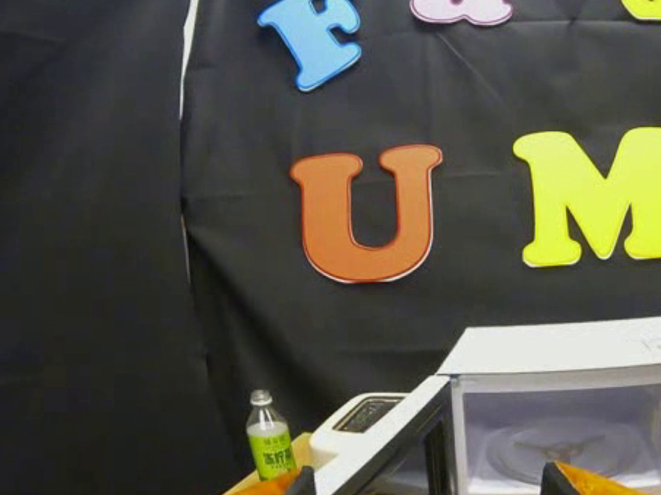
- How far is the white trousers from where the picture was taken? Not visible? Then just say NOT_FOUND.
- NOT_FOUND
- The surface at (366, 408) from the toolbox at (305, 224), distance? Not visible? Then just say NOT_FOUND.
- NOT_FOUND
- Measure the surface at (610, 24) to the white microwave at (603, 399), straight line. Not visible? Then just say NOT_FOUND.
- approximately 0.826 m
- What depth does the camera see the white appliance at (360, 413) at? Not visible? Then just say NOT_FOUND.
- approximately 0.590 m
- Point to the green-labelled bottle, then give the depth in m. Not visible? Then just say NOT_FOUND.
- (265, 437), 0.586 m
